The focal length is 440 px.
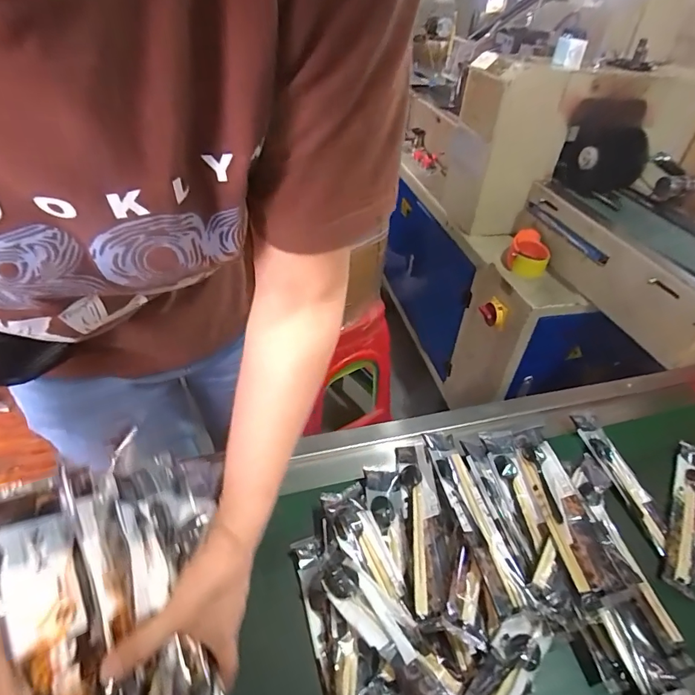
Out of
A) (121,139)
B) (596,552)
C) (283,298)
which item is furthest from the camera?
(596,552)

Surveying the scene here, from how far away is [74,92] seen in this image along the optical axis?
0.169m

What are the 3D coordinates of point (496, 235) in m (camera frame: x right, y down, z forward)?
(0.397, -0.297, 1.145)

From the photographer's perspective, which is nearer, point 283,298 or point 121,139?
point 121,139

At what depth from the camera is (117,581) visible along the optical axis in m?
0.353

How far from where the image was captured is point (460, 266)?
53.97 inches

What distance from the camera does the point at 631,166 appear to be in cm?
101.7

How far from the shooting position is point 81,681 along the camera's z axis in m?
0.318

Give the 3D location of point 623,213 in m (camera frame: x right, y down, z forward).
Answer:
(0.688, -0.333, 1.059)

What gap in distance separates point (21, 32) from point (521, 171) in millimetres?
1148

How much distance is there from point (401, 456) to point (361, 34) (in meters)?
0.510

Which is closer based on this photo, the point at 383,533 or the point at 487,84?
the point at 383,533

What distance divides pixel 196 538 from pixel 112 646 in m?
0.086

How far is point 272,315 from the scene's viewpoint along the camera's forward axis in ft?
1.149

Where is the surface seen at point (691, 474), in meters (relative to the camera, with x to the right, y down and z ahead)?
(0.495, 0.182, 0.601)

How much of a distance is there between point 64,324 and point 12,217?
0.114 meters

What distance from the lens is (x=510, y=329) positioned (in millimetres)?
1010

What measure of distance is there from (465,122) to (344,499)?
102.7 cm

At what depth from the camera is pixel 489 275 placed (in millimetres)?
1097

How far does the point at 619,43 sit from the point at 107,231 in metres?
1.603

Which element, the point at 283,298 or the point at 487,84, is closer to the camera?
the point at 283,298

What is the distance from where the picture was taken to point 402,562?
0.478 meters

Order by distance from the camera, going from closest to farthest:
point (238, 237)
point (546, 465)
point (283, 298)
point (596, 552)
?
point (238, 237) → point (283, 298) → point (596, 552) → point (546, 465)
